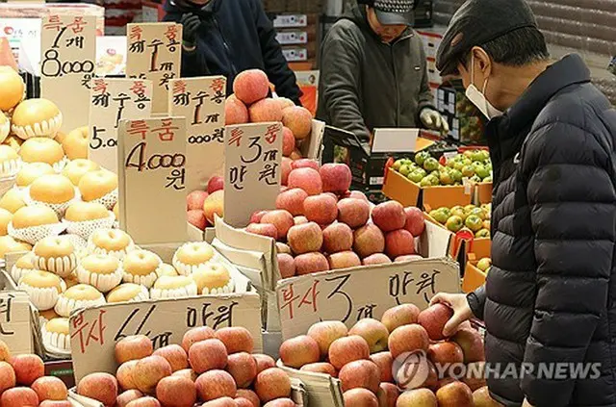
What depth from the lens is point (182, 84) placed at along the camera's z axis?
3.21 m

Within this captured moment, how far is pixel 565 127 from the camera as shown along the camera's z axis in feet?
6.92

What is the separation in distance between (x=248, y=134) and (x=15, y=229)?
719 millimetres

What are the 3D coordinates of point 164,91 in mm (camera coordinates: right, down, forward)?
(-508, -394, 3592)

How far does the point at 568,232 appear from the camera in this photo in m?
2.07

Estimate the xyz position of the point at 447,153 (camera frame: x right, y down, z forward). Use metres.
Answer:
(0.72, -0.26, 5.24)

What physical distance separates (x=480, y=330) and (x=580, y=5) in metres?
3.82

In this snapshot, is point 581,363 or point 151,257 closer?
point 581,363

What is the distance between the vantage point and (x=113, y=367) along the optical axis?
237cm

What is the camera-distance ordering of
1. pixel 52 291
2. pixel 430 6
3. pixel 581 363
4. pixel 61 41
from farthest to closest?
1. pixel 430 6
2. pixel 61 41
3. pixel 52 291
4. pixel 581 363

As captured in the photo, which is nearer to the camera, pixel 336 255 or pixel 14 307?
pixel 14 307

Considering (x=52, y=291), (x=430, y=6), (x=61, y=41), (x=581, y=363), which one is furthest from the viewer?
(x=430, y=6)

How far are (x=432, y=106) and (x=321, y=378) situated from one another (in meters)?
3.55

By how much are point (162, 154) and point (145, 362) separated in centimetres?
82

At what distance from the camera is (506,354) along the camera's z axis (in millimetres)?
2320

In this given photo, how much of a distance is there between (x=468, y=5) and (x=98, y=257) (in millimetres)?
1142

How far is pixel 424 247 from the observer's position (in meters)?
3.04

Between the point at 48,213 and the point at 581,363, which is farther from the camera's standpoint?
the point at 48,213

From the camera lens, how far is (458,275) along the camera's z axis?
2777 millimetres

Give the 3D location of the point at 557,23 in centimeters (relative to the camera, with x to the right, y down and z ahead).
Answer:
(154, -111, 629)

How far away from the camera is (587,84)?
7.36 ft

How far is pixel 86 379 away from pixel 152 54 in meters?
1.55

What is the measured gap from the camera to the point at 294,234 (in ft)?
9.27
